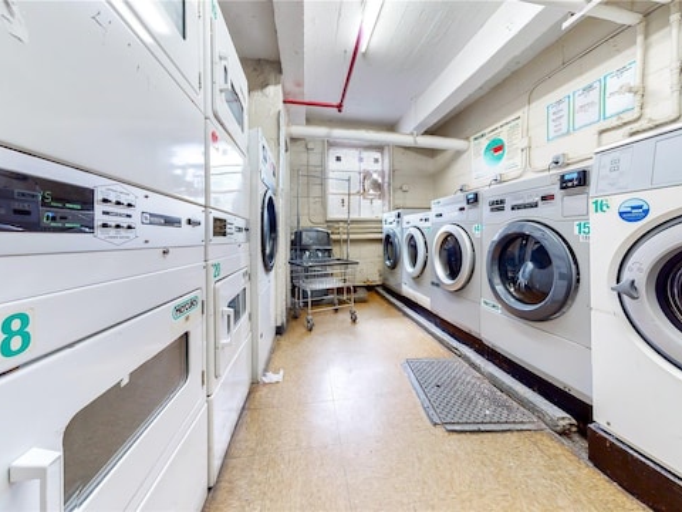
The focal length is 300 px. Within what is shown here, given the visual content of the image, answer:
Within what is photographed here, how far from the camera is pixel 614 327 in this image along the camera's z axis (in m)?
1.01

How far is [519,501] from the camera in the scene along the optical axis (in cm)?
99

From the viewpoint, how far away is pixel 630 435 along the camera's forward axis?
3.23 feet

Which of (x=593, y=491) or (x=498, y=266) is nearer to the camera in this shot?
(x=593, y=491)

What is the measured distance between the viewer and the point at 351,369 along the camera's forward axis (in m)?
2.01

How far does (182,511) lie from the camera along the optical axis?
2.62ft

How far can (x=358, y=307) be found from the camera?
3664mm

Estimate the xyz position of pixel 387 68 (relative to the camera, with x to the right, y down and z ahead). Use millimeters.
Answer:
(485, -1923, 3081)

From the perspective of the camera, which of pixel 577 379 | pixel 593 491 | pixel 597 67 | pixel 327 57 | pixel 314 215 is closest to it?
pixel 593 491

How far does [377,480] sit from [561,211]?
1.41 meters

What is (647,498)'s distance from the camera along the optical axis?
0.94 m

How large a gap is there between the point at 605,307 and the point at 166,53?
1.53 metres

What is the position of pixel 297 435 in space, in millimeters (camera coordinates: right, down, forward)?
(-188, 798, 1339)

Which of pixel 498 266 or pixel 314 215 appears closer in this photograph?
pixel 498 266

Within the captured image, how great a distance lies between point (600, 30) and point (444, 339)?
2.56 meters

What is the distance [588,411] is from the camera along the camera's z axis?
4.29 ft

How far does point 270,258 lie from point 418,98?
2.88 metres

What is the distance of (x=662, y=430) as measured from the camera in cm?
88

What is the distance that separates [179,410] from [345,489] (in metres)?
0.66

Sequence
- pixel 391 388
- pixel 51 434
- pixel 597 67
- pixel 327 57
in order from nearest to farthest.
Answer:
pixel 51 434, pixel 391 388, pixel 597 67, pixel 327 57

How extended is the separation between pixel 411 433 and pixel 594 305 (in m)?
0.91

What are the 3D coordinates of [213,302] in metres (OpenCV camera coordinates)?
(-0.43, 0.16, 1.03)
